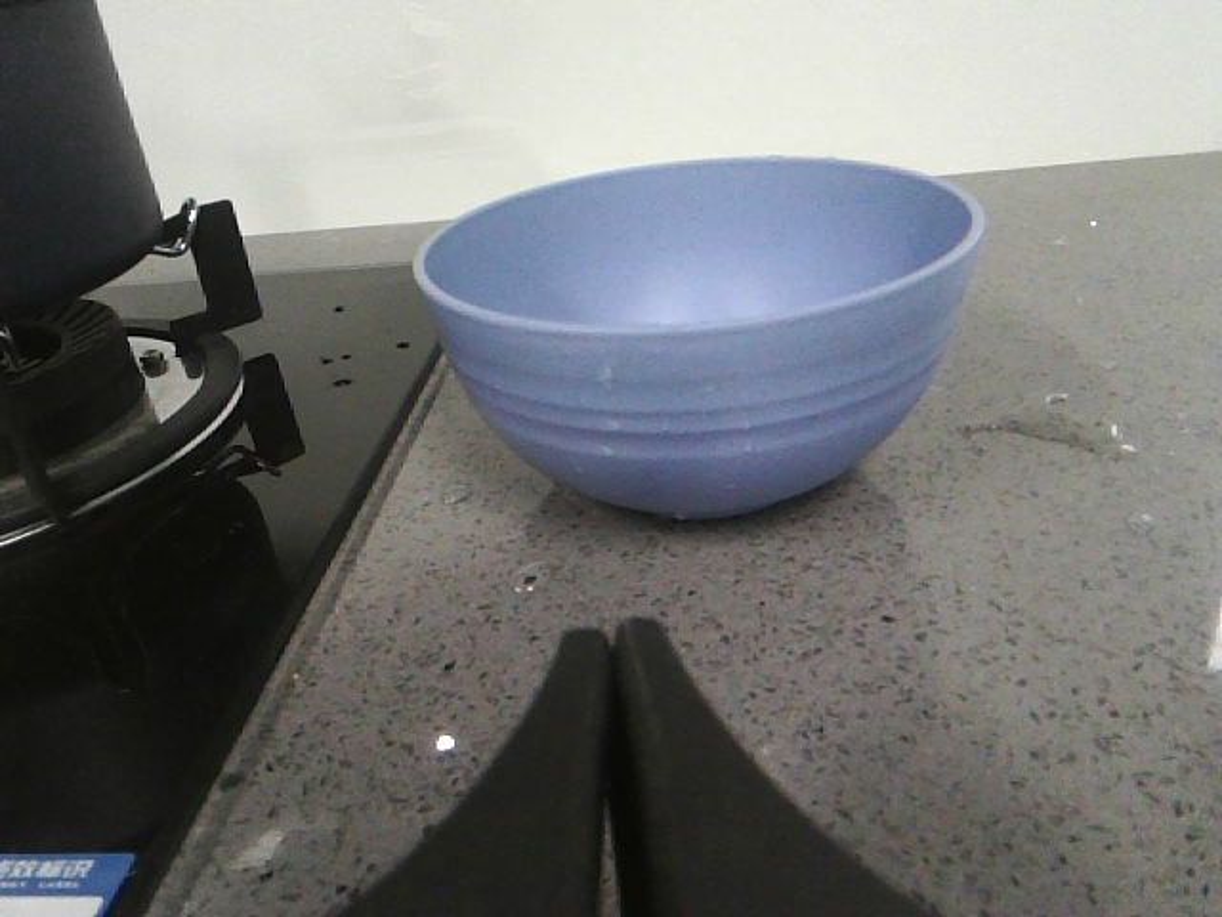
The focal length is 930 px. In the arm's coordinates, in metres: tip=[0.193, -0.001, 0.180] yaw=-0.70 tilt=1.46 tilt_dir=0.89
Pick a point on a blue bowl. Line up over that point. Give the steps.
Blue bowl: pixel (695, 333)
Spot straight below the gripper: below the image
Gap right in the image: about 0.018 m
Gap up in the image: about 0.089 m
Image right, in the arm's axes = (cos(yaw), sin(yaw)) = (cos(-0.70), sin(-0.70)) = (0.765, -0.644)
Image up, in the arm's axes = (-sin(yaw), cos(yaw)) = (0.644, 0.765)
Move = gap right * image right + gap up * image up = 0.018 * (0.765, -0.644) + 0.089 * (0.644, 0.765) = (0.071, 0.056) m
Goal = tip + move = (0.193, -0.001) + (0.071, 0.056) = (0.264, 0.055) m
Length of the move = sqrt(0.071^2 + 0.056^2) = 0.090 m
Lined up already (within 0.02 m)? 0.090 >= 0.02, so no
